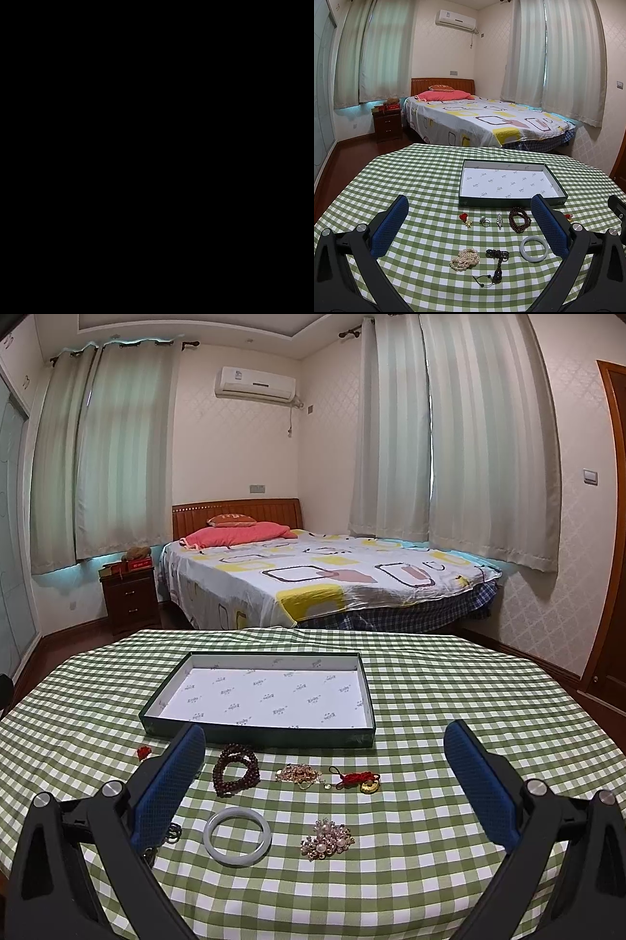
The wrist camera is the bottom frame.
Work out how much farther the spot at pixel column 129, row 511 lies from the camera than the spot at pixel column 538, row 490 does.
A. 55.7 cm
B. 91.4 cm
B. 91.4 cm
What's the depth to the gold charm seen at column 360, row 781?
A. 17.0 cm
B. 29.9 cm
B. 29.9 cm
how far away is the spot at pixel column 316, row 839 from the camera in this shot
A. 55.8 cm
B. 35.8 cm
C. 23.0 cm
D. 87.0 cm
C. 23.0 cm
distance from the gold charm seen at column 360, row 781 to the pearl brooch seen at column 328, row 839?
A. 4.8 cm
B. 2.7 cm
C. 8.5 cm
C. 8.5 cm
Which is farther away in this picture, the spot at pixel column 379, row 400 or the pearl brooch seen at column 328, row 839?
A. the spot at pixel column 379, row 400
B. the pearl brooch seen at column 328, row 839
A. the spot at pixel column 379, row 400
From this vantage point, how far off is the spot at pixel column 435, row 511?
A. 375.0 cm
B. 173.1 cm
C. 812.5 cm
B. 173.1 cm
